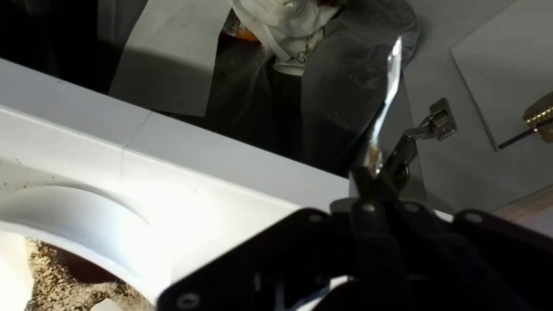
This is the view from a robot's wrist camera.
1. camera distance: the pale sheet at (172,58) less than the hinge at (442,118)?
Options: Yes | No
No
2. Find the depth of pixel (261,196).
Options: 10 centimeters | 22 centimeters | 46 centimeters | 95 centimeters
22 centimeters
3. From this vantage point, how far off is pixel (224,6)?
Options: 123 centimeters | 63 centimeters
63 centimeters
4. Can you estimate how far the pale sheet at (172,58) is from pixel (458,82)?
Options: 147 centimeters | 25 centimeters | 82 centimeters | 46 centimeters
46 centimeters
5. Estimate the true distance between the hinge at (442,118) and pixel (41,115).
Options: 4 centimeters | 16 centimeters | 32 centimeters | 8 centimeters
32 centimeters
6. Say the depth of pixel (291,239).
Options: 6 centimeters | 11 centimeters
11 centimeters
